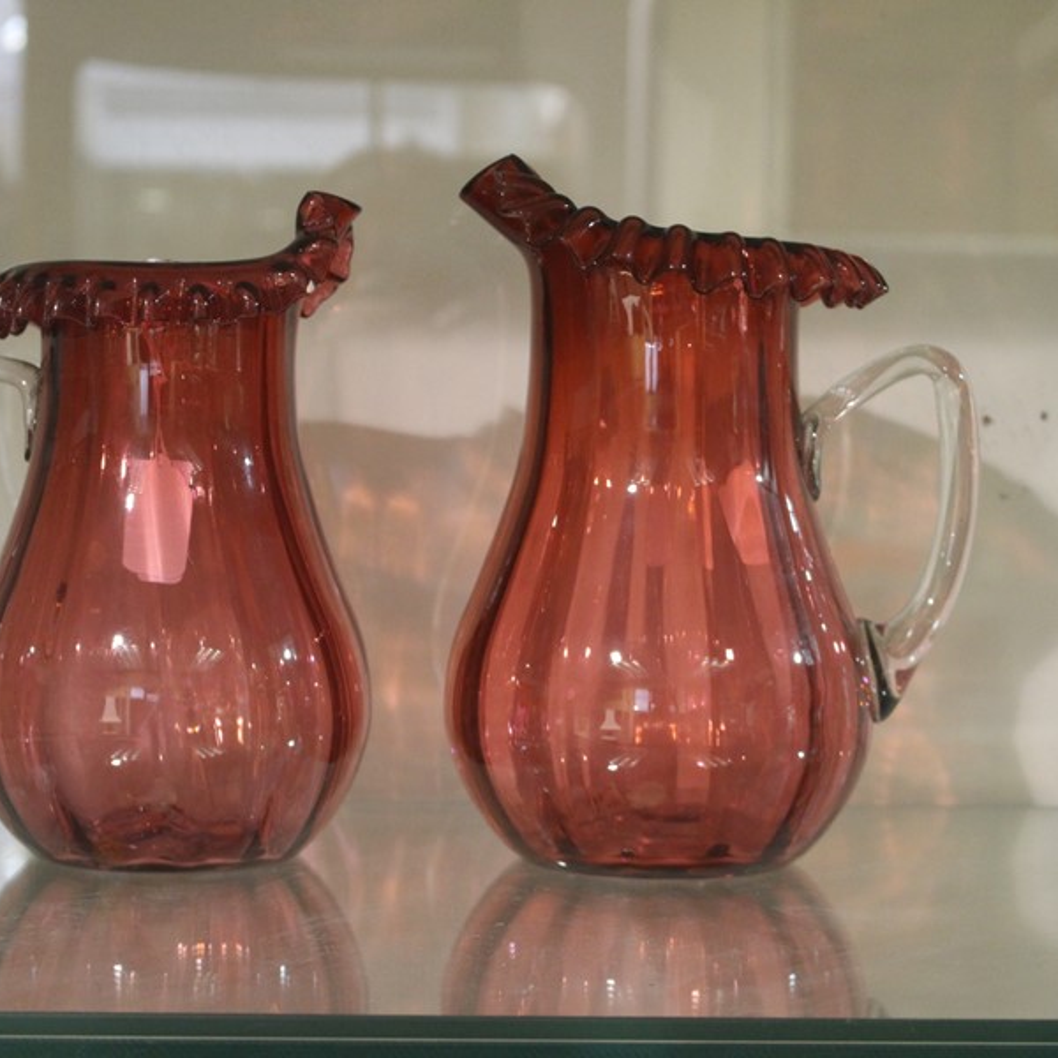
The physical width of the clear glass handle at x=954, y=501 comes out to 50 mm.
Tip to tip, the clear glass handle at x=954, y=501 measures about 111 mm.
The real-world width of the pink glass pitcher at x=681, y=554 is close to 141 mm.
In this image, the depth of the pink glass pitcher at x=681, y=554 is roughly 845 mm.
